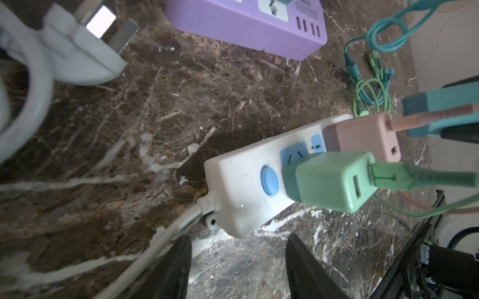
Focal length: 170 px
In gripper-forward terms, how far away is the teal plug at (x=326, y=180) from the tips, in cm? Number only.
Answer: 1.8
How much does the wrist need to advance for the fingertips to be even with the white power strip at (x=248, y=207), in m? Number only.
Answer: 0.020
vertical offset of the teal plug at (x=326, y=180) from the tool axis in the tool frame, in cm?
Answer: up: 2.9
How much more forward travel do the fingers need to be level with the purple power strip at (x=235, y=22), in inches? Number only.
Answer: 3.7
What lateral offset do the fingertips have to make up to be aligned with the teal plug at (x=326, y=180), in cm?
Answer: right: 5.3
